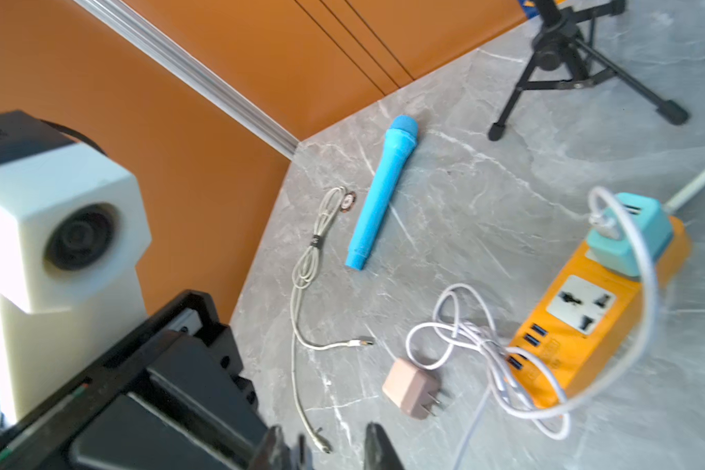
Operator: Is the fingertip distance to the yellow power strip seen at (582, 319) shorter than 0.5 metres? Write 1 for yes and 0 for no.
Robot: 1
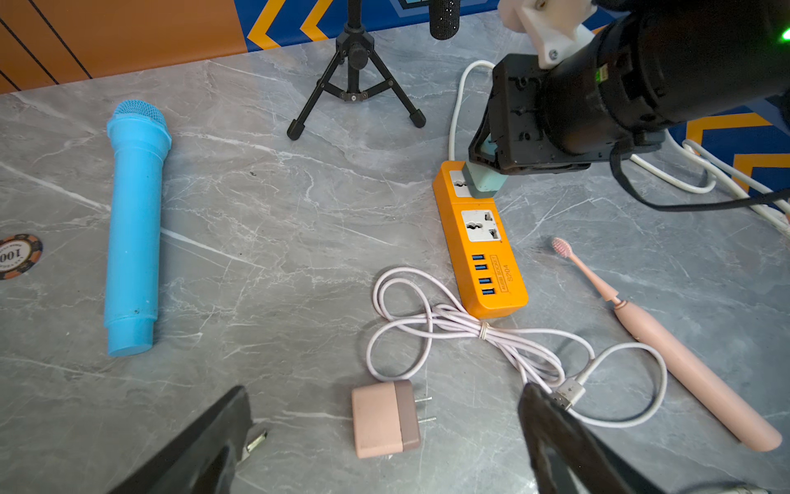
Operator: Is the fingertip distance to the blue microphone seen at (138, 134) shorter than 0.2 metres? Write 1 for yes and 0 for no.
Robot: 0
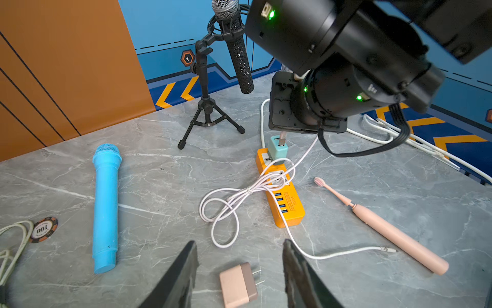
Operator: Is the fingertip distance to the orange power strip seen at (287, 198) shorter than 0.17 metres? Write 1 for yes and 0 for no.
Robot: 0
